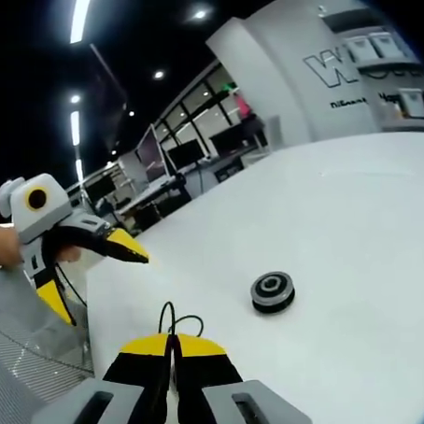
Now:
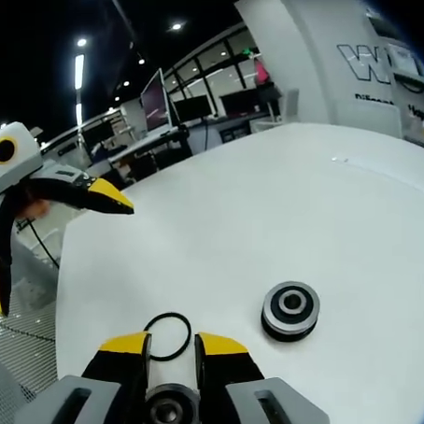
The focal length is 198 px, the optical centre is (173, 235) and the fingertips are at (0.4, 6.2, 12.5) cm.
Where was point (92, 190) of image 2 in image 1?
[110, 239]
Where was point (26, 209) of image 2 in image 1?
[60, 253]
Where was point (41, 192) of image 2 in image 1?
[69, 239]
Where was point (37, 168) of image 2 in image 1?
[67, 215]
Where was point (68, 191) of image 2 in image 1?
[91, 240]
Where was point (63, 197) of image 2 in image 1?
[88, 245]
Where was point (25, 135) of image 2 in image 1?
[55, 185]
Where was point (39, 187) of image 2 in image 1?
[67, 234]
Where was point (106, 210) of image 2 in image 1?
[124, 258]
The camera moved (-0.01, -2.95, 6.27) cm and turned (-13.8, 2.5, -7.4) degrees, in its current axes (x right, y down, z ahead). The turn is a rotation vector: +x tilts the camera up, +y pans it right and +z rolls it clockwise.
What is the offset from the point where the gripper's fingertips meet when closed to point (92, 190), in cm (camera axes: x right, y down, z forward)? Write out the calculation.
Match in image 1: (110, 239)
Lens distortion: too large to triangulate
Depth by eye ≈ 16.2 cm
Right of the camera ≈ -7.1 cm
Down from the camera ≈ -4.0 cm
From the fingertips = (right, down, depth) − fingertips = (-7.1, -4.0, 16.2) − (0.4, 6.2, 12.5) = (-7.5, -10.2, 3.7) cm
Between the fingers? no
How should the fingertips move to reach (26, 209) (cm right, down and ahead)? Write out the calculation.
Match in image 1: (60, 253)
Lens distortion: too large to triangulate
Depth by eye ≈ 19.2 cm
Right of the camera ≈ -17.9 cm
Down from the camera ≈ -3.1 cm
From the fingertips = (right, down, depth) − fingertips = (-17.9, -3.1, 19.2) − (0.4, 6.2, 12.5) = (-18.3, -9.3, 6.7) cm
Between the fingers? no
